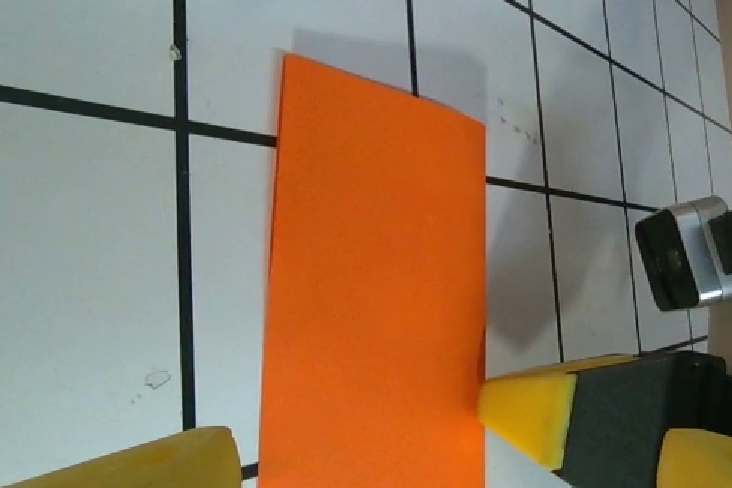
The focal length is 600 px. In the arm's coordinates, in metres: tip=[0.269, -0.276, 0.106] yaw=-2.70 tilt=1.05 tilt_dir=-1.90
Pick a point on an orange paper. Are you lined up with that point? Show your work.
Orange paper: at (372, 442)
Spot straight below the gripper: (159, 423)
Error right in the image ≈ 0.076 m
Error up in the image ≈ -0.010 m
Image right, in the arm's axes = (cos(yaw), sin(yaw)) = (cos(-2.70), sin(-2.70)) = (-0.904, -0.427)
Image up, in the arm's axes = (-sin(yaw), cos(yaw)) = (0.427, -0.904)
Move = error right · image right + error up · image up = 0.076 · (-0.904, -0.427) + (-0.010) · (0.427, -0.904) = (-0.073, -0.023) m
Goal = tip + move = (0.269, -0.276) + (-0.073, -0.023) = (0.196, -0.299) m
Distance to move = √((-0.073)² + (-0.023)²) = 0.077 m
Lined up (within 0.02 m)? 0.077 ≥ 0.02, so no
